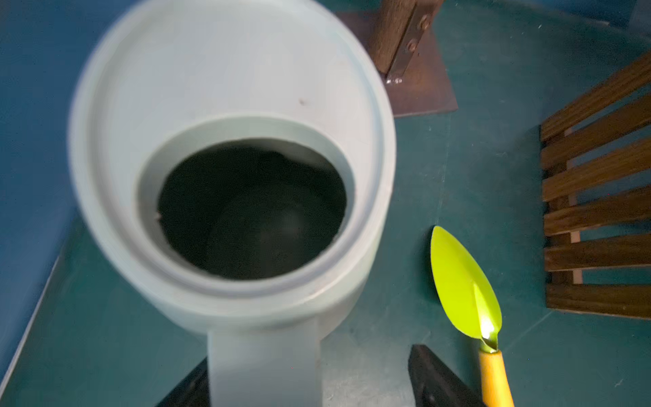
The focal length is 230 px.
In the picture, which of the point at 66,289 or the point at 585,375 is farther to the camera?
the point at 585,375

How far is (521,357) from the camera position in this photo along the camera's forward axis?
21.9cm

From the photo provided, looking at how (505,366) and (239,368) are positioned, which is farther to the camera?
(505,366)

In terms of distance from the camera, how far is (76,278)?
0.20 meters

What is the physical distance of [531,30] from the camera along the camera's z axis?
313 millimetres

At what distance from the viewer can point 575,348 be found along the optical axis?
0.742 feet

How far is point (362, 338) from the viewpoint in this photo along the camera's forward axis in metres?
0.21

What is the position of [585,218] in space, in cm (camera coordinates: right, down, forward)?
(24.5, 0.3, 21.2)

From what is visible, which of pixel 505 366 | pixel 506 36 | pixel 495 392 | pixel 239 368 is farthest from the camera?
pixel 506 36

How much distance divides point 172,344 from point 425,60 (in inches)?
15.38

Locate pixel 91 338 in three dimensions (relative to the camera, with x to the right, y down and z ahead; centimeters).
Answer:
(-19.2, 9.6, 18.9)

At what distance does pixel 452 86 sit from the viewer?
28.0cm

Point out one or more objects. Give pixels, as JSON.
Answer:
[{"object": "pale green can", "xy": [225, 87]}]

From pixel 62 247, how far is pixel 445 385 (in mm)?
297

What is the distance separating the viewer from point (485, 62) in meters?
0.29

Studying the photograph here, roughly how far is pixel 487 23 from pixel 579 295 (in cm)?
32.7

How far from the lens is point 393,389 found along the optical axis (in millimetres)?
203

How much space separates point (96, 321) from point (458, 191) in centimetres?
36.2
